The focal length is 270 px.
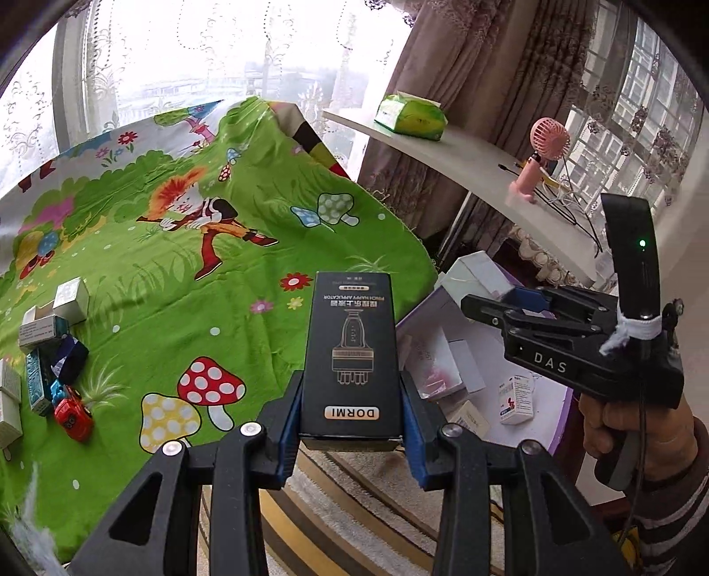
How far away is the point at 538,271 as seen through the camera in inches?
53.80

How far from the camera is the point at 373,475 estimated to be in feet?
0.64

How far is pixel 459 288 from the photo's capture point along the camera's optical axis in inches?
8.07

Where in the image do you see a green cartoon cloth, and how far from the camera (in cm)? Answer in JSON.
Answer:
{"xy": [185, 265], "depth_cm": 28.5}

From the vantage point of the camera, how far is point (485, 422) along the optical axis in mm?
292

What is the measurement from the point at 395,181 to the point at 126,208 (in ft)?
3.06

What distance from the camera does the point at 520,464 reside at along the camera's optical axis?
0.188 feet

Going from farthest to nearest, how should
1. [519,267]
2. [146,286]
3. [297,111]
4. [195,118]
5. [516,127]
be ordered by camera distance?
1. [519,267]
2. [516,127]
3. [195,118]
4. [297,111]
5. [146,286]

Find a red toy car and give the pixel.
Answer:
[73, 411]

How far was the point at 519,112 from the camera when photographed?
0.84 metres

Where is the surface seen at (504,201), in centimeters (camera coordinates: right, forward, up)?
(25.7, 37.9, 17.5)

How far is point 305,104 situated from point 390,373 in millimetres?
778

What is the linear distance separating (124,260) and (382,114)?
0.57 metres

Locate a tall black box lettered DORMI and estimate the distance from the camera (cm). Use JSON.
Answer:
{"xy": [350, 358], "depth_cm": 10.6}

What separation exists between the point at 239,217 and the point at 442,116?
19.42 inches

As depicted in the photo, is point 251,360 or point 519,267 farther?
point 519,267

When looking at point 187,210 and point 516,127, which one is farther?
point 516,127

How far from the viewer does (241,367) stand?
0.744ft

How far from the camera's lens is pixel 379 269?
1.085 ft

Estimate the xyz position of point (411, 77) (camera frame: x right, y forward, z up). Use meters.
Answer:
(0.193, 0.615, 0.714)
